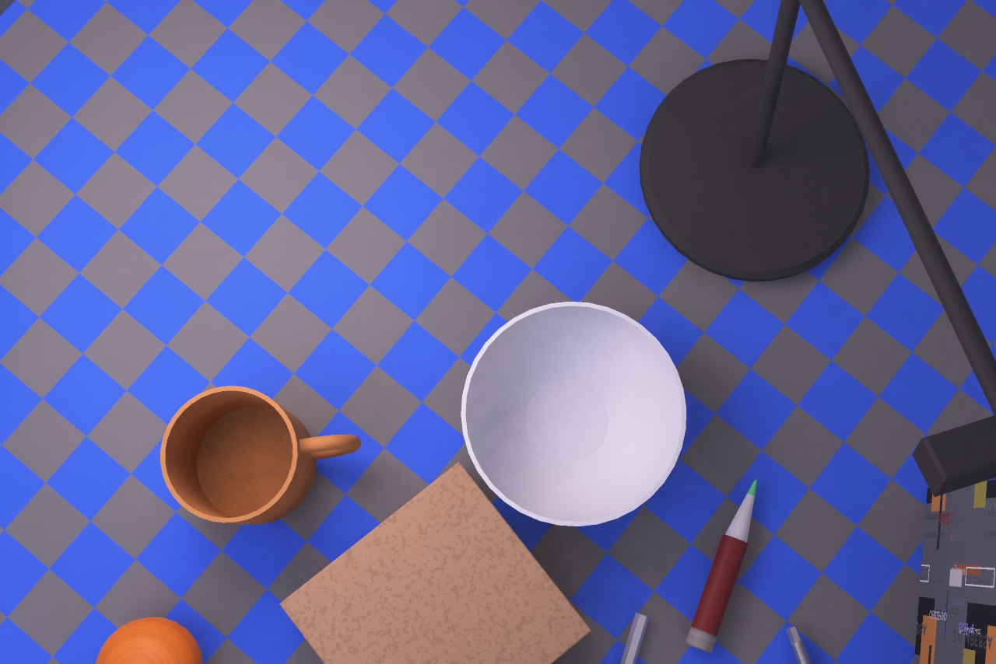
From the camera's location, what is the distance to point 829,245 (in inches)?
33.95

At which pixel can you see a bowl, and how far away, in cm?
(573,414), 85.1 cm

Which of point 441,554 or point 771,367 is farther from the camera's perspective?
point 771,367

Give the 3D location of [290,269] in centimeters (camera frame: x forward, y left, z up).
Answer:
(87.0, 15.2, 4.6)

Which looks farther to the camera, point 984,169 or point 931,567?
point 984,169

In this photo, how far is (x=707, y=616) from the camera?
0.814 metres

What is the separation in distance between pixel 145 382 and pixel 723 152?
1.479 ft

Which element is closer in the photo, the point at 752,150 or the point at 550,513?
the point at 550,513

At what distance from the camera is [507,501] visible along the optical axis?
0.780 meters

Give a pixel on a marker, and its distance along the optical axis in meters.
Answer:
(722, 578), 0.819 meters

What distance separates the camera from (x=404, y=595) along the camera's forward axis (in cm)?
76.6

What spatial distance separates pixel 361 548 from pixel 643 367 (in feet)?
0.756

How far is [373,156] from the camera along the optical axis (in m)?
0.886

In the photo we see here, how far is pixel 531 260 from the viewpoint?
874 mm

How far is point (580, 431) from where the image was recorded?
84.9 cm

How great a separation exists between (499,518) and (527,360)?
0.411 ft

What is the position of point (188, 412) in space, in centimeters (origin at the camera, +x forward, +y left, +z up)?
(77.0, 20.0, -5.2)

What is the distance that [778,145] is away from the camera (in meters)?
0.875

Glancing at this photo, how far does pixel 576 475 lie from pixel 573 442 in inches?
0.95
